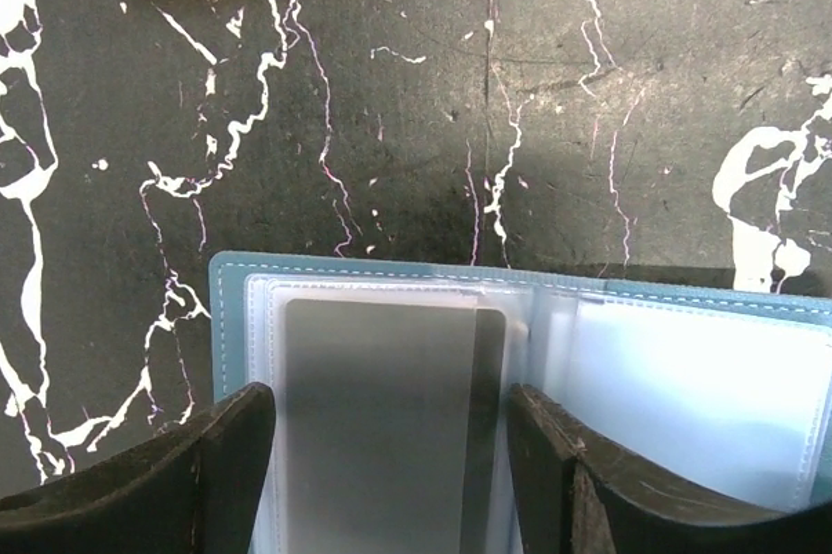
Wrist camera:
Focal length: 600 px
Q1. Which vertical edge of the frame is not the closest one to the light blue card holder located at [719, 376], left or right?
A1. left

Q2. Which border of the image, right or left, is nearer to the light blue card holder located at [719, 376]?
A2. right

